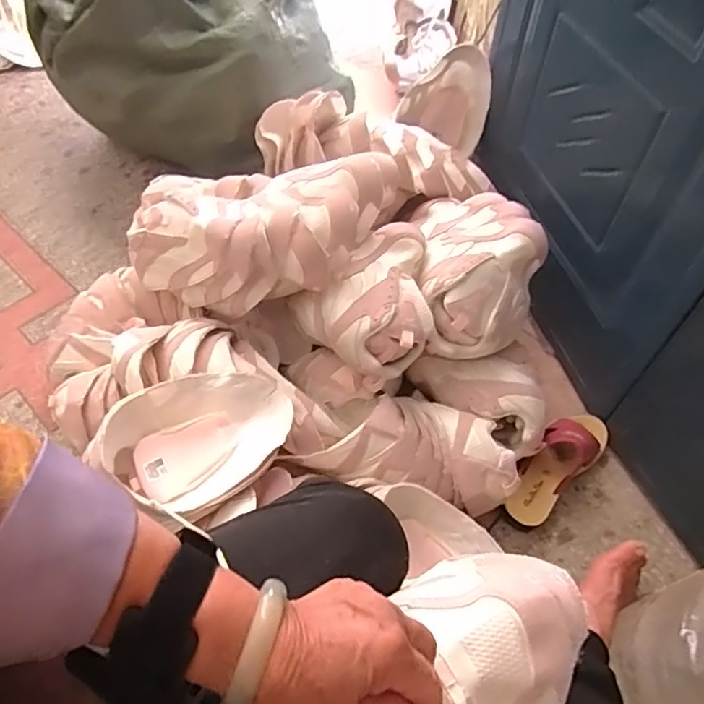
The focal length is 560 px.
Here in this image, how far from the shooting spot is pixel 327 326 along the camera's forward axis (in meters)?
0.767

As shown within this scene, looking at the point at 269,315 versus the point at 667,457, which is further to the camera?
the point at 269,315

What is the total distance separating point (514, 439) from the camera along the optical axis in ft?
2.697

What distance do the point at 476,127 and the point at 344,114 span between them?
271 millimetres

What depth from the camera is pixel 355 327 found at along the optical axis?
73.9 cm

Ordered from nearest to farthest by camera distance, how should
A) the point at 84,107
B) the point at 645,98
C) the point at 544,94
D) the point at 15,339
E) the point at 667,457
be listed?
the point at 645,98 → the point at 667,457 → the point at 544,94 → the point at 15,339 → the point at 84,107

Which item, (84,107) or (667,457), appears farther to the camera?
(84,107)

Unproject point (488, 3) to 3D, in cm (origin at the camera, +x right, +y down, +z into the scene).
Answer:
(32.3, -82.7, 133.5)

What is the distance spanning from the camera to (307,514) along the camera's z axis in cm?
44.4

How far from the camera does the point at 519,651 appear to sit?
1.156 ft

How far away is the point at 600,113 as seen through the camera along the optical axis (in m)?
0.771

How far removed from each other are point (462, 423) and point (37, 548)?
0.598 m

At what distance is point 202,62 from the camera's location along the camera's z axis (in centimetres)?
97.7

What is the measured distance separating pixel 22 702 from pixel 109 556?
0.110 meters

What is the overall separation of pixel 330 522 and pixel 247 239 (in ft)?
1.356

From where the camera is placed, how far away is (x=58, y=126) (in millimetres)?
1372

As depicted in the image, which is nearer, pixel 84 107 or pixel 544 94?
pixel 544 94

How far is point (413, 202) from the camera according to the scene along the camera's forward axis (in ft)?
3.180

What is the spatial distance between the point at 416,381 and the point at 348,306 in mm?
196

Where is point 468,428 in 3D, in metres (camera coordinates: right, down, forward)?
(0.156, 0.103, 0.753)

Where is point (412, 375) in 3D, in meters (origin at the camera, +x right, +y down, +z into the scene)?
(0.094, 0.037, 0.878)

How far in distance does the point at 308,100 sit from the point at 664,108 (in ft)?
1.728

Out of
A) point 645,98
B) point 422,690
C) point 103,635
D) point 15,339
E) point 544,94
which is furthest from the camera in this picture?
point 15,339
